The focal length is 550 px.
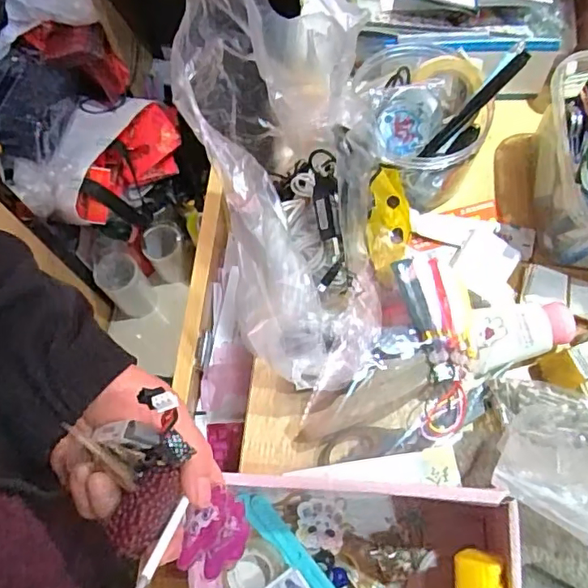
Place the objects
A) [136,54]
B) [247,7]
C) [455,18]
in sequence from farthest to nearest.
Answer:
[136,54] → [455,18] → [247,7]

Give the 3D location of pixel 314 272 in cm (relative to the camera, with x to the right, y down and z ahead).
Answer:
(1.7, -1.7, 44.8)

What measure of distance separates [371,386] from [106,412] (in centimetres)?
19.4

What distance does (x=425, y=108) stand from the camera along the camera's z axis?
436mm

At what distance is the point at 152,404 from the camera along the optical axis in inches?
9.32

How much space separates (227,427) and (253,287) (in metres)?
0.17

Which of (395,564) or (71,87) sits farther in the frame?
(71,87)

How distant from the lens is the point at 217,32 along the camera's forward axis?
1.311 feet

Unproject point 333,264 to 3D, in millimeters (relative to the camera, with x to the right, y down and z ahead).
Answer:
(32, -24, 447)

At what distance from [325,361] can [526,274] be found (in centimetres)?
18.9

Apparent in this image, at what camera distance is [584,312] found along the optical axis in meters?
0.44

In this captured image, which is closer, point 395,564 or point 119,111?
point 395,564

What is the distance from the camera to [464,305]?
441 mm

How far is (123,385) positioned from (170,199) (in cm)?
93.4

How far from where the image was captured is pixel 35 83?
0.99m

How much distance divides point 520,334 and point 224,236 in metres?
0.29

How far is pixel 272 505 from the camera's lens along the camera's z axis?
399 mm

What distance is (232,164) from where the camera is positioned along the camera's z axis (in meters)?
0.36

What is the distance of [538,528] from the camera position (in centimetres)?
35.4

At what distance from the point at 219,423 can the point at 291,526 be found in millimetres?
132

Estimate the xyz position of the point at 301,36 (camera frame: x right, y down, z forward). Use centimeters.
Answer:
(0.5, -16.8, 36.3)

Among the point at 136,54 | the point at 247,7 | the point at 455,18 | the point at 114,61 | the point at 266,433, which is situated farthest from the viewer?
the point at 136,54

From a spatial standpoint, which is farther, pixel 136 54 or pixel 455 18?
pixel 136 54
